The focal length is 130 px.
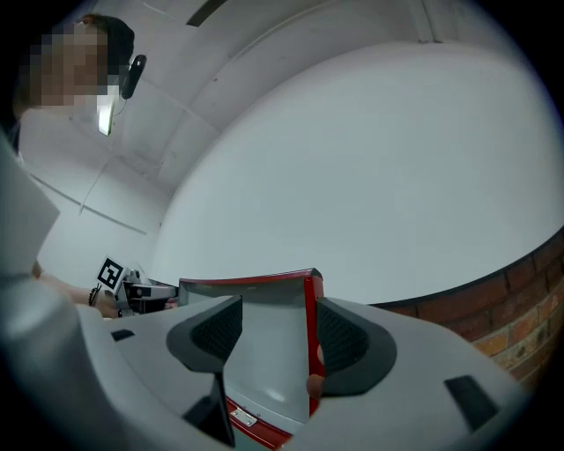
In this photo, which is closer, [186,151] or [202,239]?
[202,239]

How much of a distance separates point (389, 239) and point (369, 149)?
172 millimetres

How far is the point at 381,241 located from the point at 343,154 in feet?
0.601

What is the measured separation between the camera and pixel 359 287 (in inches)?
5.57

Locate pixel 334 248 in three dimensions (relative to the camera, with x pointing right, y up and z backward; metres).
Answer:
(0.074, -0.030, -0.179)

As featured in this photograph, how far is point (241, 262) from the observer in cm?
28.1

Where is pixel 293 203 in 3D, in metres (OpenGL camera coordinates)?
(0.024, 0.047, -0.256)

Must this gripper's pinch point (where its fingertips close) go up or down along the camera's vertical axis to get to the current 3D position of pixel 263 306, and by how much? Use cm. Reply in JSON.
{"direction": "down", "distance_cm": 3.4}

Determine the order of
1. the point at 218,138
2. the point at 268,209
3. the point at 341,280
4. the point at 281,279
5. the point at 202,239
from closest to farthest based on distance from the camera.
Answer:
the point at 281,279 < the point at 341,280 < the point at 268,209 < the point at 202,239 < the point at 218,138

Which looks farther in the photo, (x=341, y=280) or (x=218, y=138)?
(x=218, y=138)

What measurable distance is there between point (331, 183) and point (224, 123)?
5.517 feet

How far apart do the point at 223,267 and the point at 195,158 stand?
205.0 cm

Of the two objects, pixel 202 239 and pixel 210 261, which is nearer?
pixel 210 261

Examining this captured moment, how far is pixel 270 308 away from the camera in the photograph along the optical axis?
13.0 cm

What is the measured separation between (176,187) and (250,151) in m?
2.493

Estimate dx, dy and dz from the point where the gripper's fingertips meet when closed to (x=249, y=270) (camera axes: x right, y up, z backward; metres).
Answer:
(-0.057, -0.033, -0.150)

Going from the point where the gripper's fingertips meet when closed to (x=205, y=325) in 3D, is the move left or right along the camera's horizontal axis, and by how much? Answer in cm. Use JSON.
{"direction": "left", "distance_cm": 3.8}

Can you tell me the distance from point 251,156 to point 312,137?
0.270 metres

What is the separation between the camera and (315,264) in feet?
0.612

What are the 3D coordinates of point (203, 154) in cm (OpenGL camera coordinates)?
(-102.4, 95.6, -145.9)

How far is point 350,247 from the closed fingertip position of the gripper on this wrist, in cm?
11.9

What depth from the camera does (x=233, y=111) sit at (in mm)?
1109

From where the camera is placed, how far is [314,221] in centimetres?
21.5

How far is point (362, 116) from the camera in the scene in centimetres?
23.5

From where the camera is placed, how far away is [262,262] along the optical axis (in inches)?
9.70

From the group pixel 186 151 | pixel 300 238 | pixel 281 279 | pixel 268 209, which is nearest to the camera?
pixel 281 279

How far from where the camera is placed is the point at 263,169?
37.9cm
